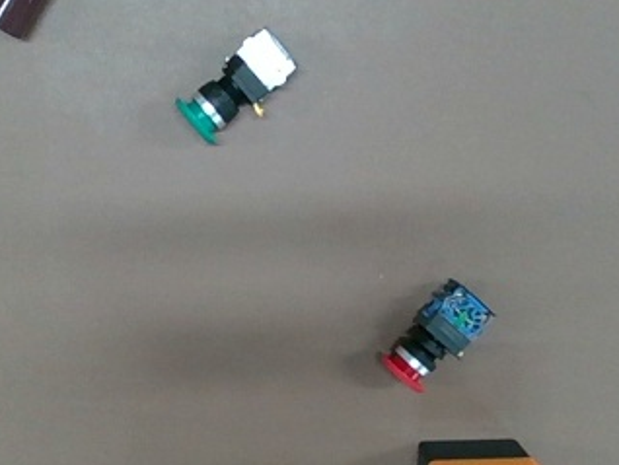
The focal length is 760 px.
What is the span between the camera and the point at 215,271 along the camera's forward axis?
21.02 inches

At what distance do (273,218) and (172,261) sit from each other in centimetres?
7.8

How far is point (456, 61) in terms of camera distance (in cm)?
52.4

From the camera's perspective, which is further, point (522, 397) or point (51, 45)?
point (522, 397)

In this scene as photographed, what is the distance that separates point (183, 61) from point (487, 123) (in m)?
0.212

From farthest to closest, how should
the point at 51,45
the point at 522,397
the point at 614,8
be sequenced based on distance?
the point at 522,397 → the point at 614,8 → the point at 51,45

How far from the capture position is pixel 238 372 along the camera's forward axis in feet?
1.804

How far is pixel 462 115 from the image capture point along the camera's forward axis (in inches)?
20.93

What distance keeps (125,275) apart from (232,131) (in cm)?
12.7

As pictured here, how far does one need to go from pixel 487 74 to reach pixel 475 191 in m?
0.080

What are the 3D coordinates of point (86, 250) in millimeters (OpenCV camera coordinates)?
(-158, 12, 521)

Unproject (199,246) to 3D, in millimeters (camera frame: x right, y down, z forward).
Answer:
(-79, 10, 529)

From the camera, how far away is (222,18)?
0.502 m

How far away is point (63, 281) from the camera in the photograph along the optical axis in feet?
1.718

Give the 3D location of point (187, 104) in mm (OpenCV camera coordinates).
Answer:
(-81, -84, 492)

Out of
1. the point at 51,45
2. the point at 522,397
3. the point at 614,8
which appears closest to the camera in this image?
the point at 51,45

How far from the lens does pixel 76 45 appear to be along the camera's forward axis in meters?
0.495

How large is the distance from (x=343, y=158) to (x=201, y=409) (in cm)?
21.1

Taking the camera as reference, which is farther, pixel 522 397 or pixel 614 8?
pixel 522 397

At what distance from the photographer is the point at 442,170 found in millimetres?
537

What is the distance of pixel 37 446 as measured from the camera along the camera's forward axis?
1.788 feet

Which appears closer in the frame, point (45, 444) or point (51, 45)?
point (51, 45)

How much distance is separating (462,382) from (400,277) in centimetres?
9.5
